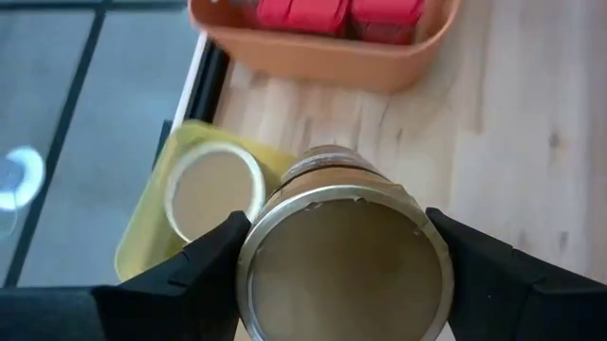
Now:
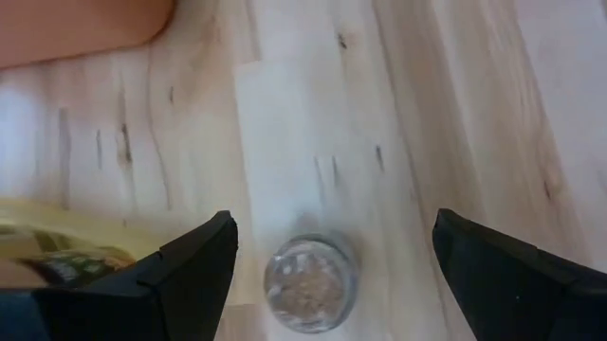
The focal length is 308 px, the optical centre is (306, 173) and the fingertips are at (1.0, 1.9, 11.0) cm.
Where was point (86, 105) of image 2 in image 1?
[329, 121]
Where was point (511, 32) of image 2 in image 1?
out of view
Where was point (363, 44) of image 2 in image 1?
[572, 149]
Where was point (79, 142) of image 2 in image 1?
[316, 143]
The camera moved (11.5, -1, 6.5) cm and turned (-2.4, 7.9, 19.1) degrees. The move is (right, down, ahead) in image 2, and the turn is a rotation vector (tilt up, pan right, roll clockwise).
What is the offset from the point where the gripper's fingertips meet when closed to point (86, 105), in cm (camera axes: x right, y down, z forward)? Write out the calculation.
Match in image 1: (329, 121)
Lens distortion: small
With the camera's turn undone = (329, 121) rotated by (2.4, -7.9, -19.1) degrees = (267, 110)
Shift in x = 267 - 86 = 181 px
Pixels from centre = 267 - 306 = -39 px
Depth = (focal length * move right - pixels from centre * move ahead) / shift = (308 * 11.5 - (-39) * 6.5) / 181 = (3542 - (-253.5)) / 181 = 3795.5 / 181 = 21.0 cm
Right of the camera ≈ -15.2 cm
Down from the camera ≈ -4.7 cm
From the fingertips = (right, down, depth) - fingertips = (-15.2, -4.7, 21.0) - (1.0, 1.9, 11.0) = (-16.2, -6.6, 10.0) cm
Between the fingers? no
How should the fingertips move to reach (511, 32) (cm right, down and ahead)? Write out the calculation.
Match in image 1: out of view, so can't triangulate
Depth by eye ≈ 17.5 cm
Right of the camera ≈ 11.8 cm
Down from the camera ≈ -8.1 cm
From the fingertips = (right, down, depth) - fingertips = (11.8, -8.1, 17.5) - (1.0, 1.9, 11.0) = (10.8, -10.0, 6.5) cm
Between the fingers? no
